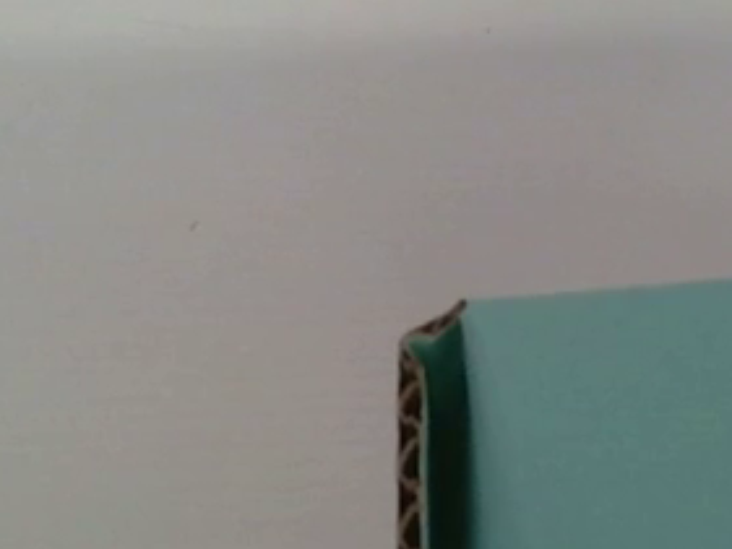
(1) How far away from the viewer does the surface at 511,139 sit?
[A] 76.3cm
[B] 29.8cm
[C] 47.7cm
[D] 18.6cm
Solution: [B] 29.8cm
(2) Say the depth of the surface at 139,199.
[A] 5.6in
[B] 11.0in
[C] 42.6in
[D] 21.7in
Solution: [B] 11.0in
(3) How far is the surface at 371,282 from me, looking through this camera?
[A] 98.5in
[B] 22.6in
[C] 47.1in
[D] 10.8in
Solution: [D] 10.8in
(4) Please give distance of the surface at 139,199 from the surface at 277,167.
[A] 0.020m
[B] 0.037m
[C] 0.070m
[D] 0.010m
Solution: [B] 0.037m
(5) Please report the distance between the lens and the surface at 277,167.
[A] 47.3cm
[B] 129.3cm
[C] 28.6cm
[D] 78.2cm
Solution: [C] 28.6cm
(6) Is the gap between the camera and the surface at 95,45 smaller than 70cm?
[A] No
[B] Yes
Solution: [B] Yes
